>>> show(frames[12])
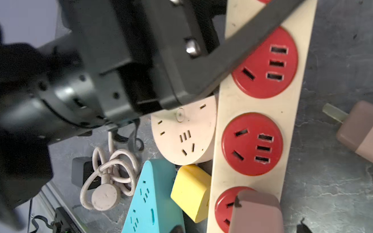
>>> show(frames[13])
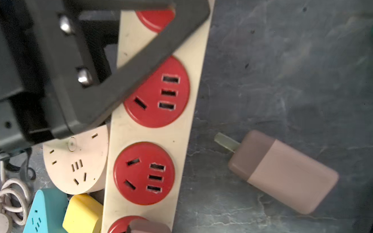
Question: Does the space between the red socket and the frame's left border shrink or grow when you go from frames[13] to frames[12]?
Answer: grow

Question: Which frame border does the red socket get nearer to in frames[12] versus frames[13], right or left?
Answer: right

